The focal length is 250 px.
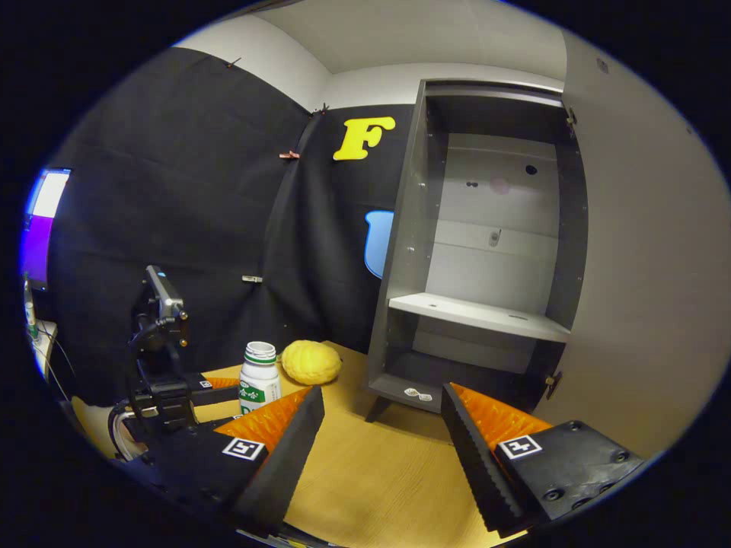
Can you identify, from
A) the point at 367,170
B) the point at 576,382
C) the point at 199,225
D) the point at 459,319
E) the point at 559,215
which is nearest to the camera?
the point at 576,382

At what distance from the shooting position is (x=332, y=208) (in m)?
0.83

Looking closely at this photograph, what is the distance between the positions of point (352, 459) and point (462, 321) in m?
0.34

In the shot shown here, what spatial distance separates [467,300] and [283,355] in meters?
0.50

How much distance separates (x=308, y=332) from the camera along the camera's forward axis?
2.819 ft

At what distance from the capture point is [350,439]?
0.36m

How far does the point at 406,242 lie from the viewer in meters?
0.43

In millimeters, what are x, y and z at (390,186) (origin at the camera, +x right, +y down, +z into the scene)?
(79, -332, 760)

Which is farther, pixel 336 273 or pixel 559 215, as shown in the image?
pixel 336 273

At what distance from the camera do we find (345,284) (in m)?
0.80

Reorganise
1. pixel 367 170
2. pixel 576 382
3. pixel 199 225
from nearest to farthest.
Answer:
pixel 576 382 < pixel 199 225 < pixel 367 170

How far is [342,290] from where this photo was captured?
0.80 metres

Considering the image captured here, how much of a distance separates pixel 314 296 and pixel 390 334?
0.46 meters

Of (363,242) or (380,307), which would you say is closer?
(380,307)

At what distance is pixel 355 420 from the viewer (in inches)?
16.91

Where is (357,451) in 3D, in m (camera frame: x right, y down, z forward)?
(-0.022, 0.365, 0.328)

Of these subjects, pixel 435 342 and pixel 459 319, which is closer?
pixel 459 319

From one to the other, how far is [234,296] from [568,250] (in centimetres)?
95.2

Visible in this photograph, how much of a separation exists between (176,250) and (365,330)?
68.0cm

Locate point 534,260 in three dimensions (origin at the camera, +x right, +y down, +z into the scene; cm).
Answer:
(38.8, -3.8, 46.1)

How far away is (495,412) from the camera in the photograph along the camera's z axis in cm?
8.5

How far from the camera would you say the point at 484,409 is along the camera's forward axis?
0.294ft

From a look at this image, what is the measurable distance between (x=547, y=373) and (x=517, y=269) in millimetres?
277
